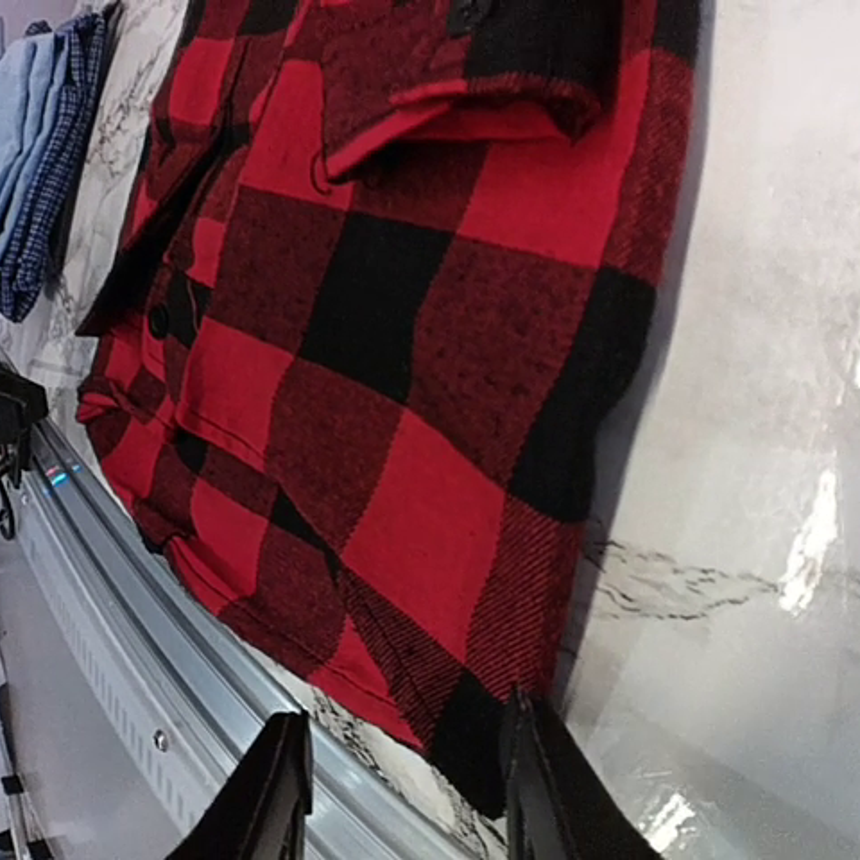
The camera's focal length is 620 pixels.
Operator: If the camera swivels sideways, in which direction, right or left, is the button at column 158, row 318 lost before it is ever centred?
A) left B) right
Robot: B)
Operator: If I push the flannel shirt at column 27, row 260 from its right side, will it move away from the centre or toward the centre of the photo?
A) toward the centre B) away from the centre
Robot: B)
